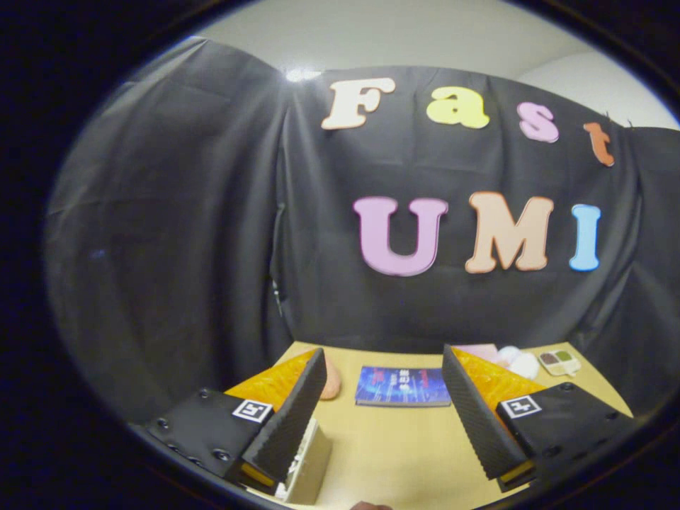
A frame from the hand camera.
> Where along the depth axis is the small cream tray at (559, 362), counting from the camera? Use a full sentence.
As far as I can tell, the small cream tray at (559, 362) is 44.0 cm from the camera.
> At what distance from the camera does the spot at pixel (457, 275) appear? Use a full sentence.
Along the camera's viewing axis, the spot at pixel (457, 275) is 74.3 cm out.
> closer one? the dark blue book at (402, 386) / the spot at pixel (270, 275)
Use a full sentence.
For the dark blue book at (402, 386) versus the spot at pixel (270, 275), closer to the camera is the dark blue book at (402, 386).
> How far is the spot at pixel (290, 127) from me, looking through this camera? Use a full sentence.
The spot at pixel (290, 127) appears at a camera distance of 85.9 cm.
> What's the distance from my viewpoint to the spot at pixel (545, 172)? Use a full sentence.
From the lens, the spot at pixel (545, 172) is about 57.4 cm away.
